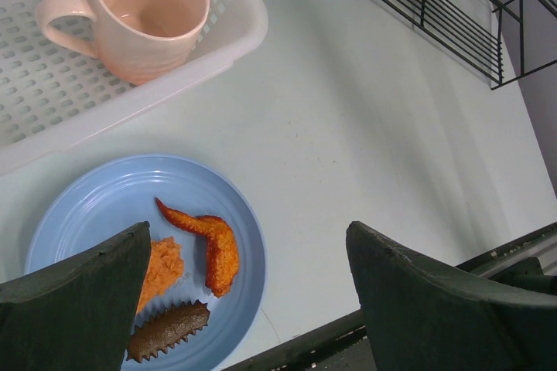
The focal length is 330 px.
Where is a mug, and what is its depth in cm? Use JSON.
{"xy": [161, 39], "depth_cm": 24.5}
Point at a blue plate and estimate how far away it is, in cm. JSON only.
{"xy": [104, 202], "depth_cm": 28.8}
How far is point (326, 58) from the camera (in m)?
0.448
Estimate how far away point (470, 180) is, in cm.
53.9
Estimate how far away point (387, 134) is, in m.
0.473
